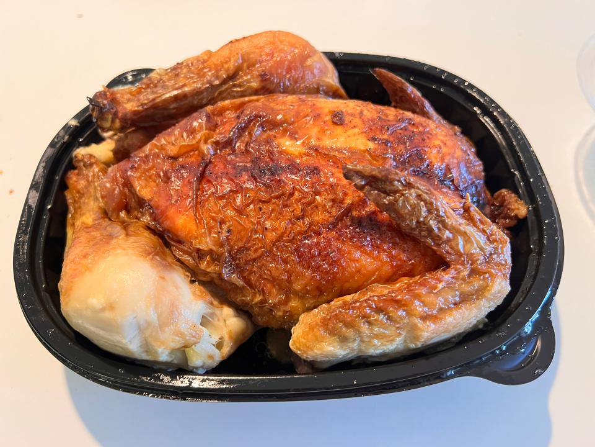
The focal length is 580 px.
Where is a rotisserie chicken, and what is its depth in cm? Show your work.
Pixel: (307, 200)
Opposite edges: (91, 107), (507, 286)
Size in the image = √((507 − 91)² + (286 − 107)²) = 453 px
True size ≈ 20.7 cm
Distance = focal length × true size / size in the image = 580 × 20.7 / 453 = 26.5 cm
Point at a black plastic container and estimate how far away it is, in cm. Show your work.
Pixel: (251, 362)
Opposite edges: (21, 298), (560, 246)
Size in the image = √((560 − 21)² + (298 − 246)²) = 542 px
True size ≈ 25.4 cm
Distance = focal length × true size / size in the image = 580 × 25.4 / 542 = 27.2 cm
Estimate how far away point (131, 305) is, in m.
0.239
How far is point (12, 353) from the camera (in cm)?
31.3
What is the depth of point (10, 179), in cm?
38.1
